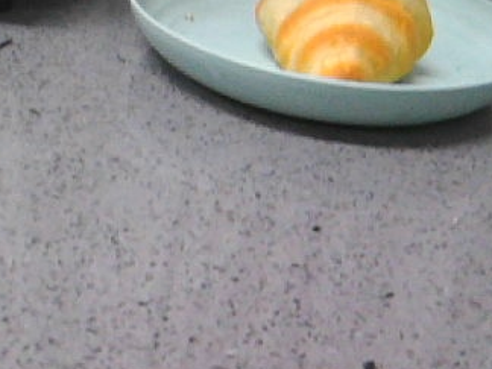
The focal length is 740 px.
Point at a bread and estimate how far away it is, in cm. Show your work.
Pixel: (348, 18)
Opposite edges: (255, 8), (431, 23)
Size in pixels = √((431 - 255)² + (23 - 8)²) = 177 px
Physical size ≈ 8.4 cm
Depth = focal length × physical size / size in pixels = 740 × 8.4 / 177 = 35.1 cm
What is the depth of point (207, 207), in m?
0.26
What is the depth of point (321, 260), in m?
0.24
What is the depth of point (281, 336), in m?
0.21
